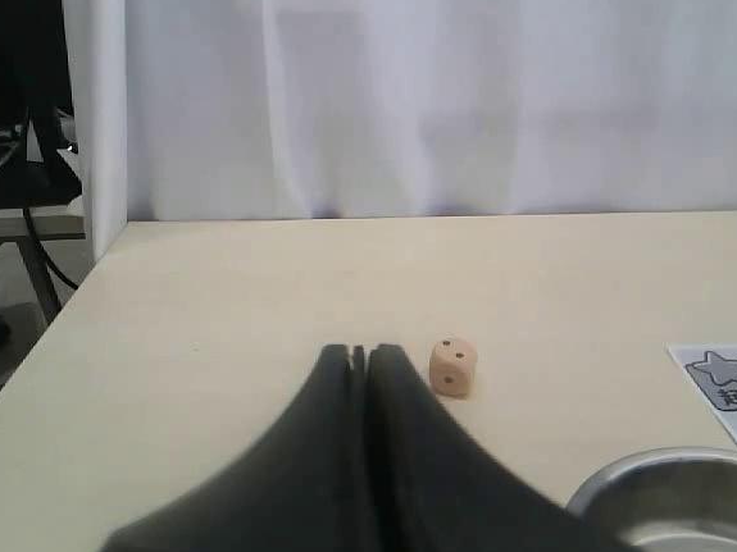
Operator: Give the depth of the surface at [328, 99] relative to the camera. Answer in a sentence.
Robot: The camera is 624 mm from the surface at [328, 99].
Operator: Quick one: the surface at [719, 279] nearer the lens than the surface at [399, 398]?
Robot: no
Operator: Tell me the distance from the viewpoint to the surface at [185, 23]. Answer in a sentence.
Robot: I'd say 586 mm.
Operator: How far away from the viewer does the surface at [327, 469] sit? Answer in a sentence.
Robot: It's roughly 73 mm from the lens.
